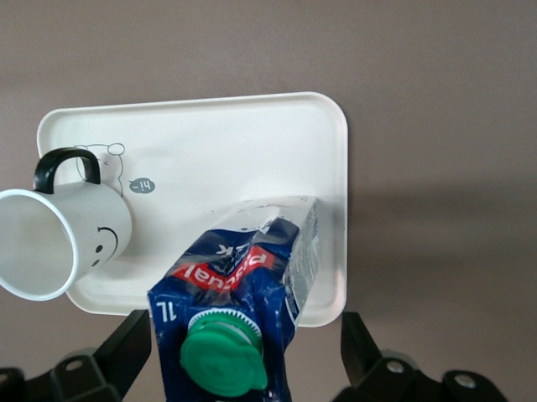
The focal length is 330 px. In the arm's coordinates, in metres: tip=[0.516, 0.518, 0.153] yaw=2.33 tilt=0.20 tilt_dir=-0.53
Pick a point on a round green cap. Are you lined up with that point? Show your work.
Round green cap: pixel (221, 349)
Where the gripper would land: (249, 320)
Gap right in the image ≈ 0.001 m
Gap up in the image ≈ 0.013 m (measured parallel to the ground, though from here the point appears below the landing spot)
Image right, in the arm's axes = (cos(yaw), sin(yaw)) = (cos(2.33), sin(2.33)) = (-0.688, 0.725)
Image up, in the arm's axes = (-sin(yaw), cos(yaw)) = (-0.725, -0.688)
Move = gap right · image right + gap up · image up = 0.001 · (-0.688, 0.725) + 0.013 · (-0.725, -0.688) = (-0.010, -0.008) m
Target = tip + move = (0.516, 0.518) + (-0.010, -0.008) = (0.506, 0.510) m
Length of the move = √((-0.010)² + (-0.008)²) = 0.013 m
Lined up (within 0.02 m)? 0.013 < 0.02, so yes
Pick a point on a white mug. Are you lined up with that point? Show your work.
White mug: pixel (39, 240)
Where the gripper would land: (249, 320)
Gap right in the image ≈ -0.234 m
Gap up in the image ≈ -0.001 m
Image right, in the arm's axes = (cos(yaw), sin(yaw)) = (cos(2.33), sin(2.33)) = (-0.688, 0.725)
Image up, in the arm's axes = (-sin(yaw), cos(yaw)) = (-0.725, -0.688)
Move = gap right · image right + gap up · image up = -0.234 · (-0.688, 0.725) + (-0.001) · (-0.725, -0.688) = (0.162, -0.169) m
Target = tip + move = (0.516, 0.518) + (0.162, -0.169) = (0.678, 0.349) m
Length of the move = √(0.162² + (-0.169)²) = 0.234 m
Lined up (within 0.02 m)? 0.234 ≥ 0.02, so no
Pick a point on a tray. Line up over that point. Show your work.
Tray: pixel (181, 159)
Where the gripper would land: (249, 320)
Gap right in the image ≈ -0.103 m
Gap up in the image ≈ 0.074 m
Image right, in the arm's axes = (cos(yaw), sin(yaw)) = (cos(2.33), sin(2.33)) = (-0.688, 0.725)
Image up, in the arm's axes = (-sin(yaw), cos(yaw)) = (-0.725, -0.688)
Move = gap right · image right + gap up · image up = -0.103 · (-0.688, 0.725) + 0.074 · (-0.725, -0.688) = (0.017, -0.126) m
Target = tip + move = (0.516, 0.518) + (0.017, -0.126) = (0.533, 0.392) m
Length of the move = √(0.017² + (-0.126)²) = 0.127 m
Lined up already (within 0.02 m)? 0.127 ≥ 0.02, so no
